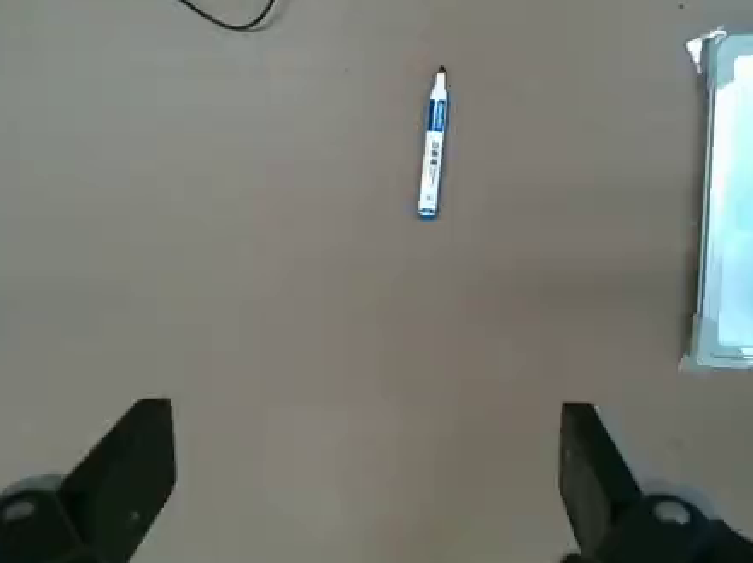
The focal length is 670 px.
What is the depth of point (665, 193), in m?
0.594
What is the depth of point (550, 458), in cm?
62.4
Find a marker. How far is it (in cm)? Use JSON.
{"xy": [439, 98], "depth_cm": 58.7}
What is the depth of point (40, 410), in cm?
64.1
